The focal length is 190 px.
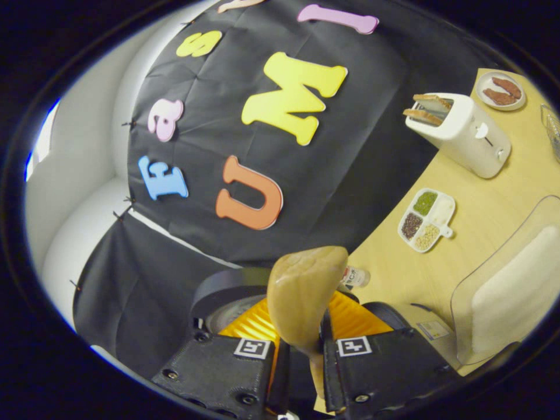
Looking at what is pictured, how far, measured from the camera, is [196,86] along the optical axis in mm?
579

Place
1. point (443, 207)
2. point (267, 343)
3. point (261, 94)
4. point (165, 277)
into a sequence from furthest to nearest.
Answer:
point (165, 277), point (261, 94), point (443, 207), point (267, 343)

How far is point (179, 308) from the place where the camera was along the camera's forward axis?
0.859 meters

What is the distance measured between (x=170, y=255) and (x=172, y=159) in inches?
21.35

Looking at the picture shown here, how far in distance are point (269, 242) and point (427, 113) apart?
2.575ft

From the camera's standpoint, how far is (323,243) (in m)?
0.772

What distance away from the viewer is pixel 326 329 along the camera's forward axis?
7.6cm

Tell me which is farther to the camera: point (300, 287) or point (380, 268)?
point (380, 268)

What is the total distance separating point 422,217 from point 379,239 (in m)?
0.220

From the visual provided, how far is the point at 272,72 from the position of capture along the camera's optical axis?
0.493m

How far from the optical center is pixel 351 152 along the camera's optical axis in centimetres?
57.2

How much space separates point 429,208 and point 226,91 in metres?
0.821

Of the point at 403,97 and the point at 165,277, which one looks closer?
the point at 403,97

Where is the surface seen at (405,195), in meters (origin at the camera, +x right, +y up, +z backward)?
(0.416, 0.057, -0.530)

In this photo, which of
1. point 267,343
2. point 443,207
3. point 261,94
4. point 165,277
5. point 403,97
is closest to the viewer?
point 267,343

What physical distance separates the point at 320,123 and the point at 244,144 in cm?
29.8

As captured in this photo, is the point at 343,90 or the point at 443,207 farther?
the point at 343,90

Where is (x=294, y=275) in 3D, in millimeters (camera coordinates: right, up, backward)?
(5, -30, -71)

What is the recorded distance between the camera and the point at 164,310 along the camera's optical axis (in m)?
0.798

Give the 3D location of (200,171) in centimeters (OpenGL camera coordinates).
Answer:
(-36.1, 19.4, -78.1)

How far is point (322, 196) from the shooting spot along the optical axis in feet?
2.242

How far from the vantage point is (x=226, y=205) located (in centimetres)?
81.4

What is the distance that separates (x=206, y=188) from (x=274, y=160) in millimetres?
357
